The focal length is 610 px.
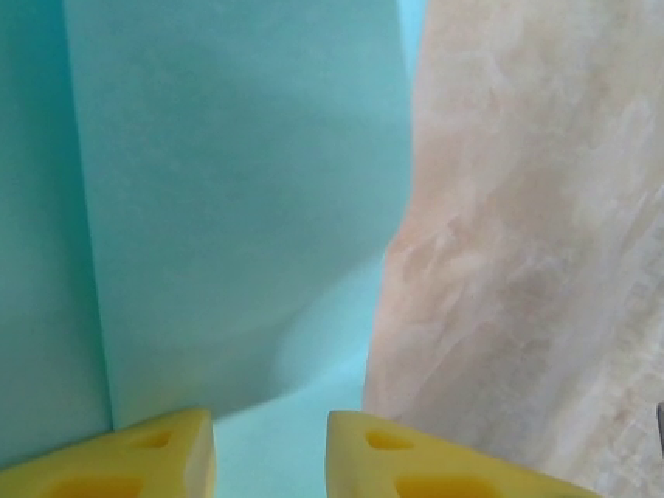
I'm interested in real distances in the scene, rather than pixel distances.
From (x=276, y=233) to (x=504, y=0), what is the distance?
6.4 cm

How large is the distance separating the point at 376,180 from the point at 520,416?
0.116 m

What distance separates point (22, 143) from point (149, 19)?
0.065ft

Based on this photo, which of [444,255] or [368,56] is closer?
[368,56]

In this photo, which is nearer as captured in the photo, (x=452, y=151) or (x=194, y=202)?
(x=194, y=202)

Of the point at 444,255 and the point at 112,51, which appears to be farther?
the point at 444,255

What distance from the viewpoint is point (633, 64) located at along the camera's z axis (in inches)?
6.48

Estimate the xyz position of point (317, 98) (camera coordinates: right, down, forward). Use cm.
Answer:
(-0.2, -2.2, 8.7)

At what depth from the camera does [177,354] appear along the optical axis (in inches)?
3.32

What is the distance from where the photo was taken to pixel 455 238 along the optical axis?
12.9 cm

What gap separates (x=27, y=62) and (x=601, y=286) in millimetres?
188

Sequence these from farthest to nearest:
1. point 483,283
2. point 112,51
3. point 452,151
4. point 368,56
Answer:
point 483,283 → point 452,151 → point 368,56 → point 112,51

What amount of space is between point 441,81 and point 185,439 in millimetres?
72

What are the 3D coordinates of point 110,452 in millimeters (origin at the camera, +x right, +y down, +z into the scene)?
(-27, 25, 74)

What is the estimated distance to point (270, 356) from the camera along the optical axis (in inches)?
3.89

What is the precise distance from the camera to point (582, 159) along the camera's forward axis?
0.161 m

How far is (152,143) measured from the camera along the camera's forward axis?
0.234 ft

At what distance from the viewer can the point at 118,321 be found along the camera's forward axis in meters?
0.075

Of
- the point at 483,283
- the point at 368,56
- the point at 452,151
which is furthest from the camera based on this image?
the point at 483,283

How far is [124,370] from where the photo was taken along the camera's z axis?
0.079 meters

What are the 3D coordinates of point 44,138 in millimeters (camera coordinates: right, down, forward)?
(-31, -12, 62)

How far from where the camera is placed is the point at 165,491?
0.066 metres
